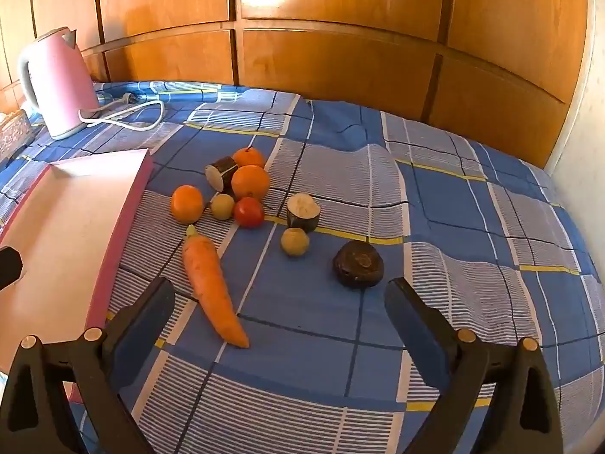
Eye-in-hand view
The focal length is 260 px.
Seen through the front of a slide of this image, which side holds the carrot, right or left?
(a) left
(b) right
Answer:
a
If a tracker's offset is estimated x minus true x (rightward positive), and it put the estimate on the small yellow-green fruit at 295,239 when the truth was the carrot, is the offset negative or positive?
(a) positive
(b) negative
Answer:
a
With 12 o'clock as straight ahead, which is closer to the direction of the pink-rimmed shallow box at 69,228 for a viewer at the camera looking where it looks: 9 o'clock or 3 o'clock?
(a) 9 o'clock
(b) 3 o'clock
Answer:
a
